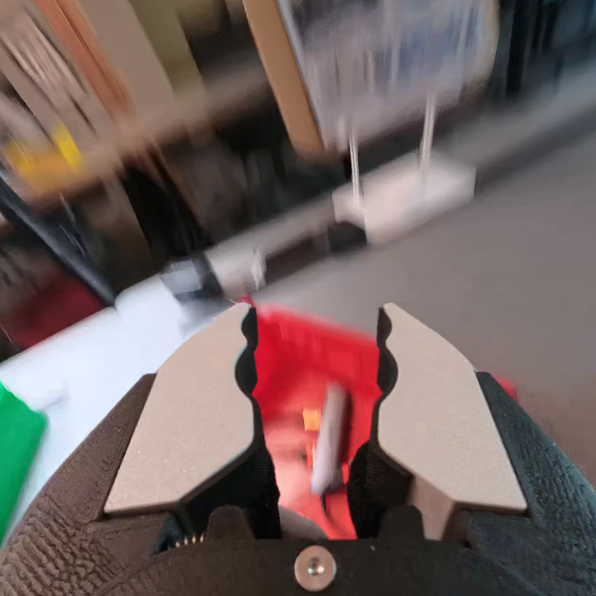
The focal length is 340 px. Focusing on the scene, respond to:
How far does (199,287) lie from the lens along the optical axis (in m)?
0.56

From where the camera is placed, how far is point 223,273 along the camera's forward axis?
637 mm

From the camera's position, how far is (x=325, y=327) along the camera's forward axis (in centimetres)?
33.1

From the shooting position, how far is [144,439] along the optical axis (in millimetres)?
73

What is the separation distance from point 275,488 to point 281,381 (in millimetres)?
130

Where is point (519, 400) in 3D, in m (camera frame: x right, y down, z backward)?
(0.218, 0.102, -0.315)

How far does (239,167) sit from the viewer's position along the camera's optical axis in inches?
115.32

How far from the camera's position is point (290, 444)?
0.36 metres

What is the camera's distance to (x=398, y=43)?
499 millimetres

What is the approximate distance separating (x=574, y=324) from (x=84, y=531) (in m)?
0.45

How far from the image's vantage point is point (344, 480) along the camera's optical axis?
30.9 cm

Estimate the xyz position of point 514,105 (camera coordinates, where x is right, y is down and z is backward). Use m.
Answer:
(0.470, -0.410, -0.758)

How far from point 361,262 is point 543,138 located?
1.412 feet

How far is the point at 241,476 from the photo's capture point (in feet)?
0.22

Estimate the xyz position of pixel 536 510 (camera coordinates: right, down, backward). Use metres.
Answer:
(0.042, 0.037, -0.054)

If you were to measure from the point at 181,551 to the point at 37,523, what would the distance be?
2.9 centimetres

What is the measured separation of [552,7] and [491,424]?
3339 mm
